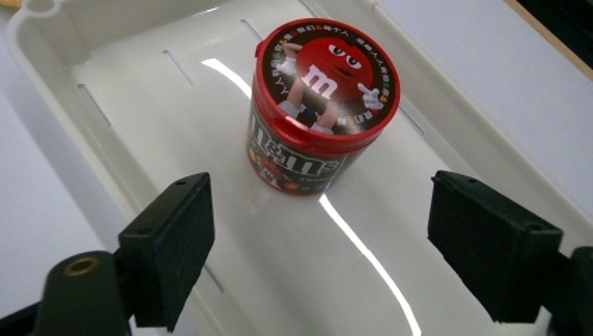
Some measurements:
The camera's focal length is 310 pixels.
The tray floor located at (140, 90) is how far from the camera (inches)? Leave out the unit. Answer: 8
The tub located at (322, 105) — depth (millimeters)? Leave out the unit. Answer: 121
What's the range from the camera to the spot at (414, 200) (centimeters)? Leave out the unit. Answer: 21
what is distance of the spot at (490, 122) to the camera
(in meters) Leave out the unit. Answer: 0.20
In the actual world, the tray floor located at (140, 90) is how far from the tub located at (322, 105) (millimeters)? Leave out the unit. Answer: 132
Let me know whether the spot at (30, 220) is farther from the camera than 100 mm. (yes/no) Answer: yes
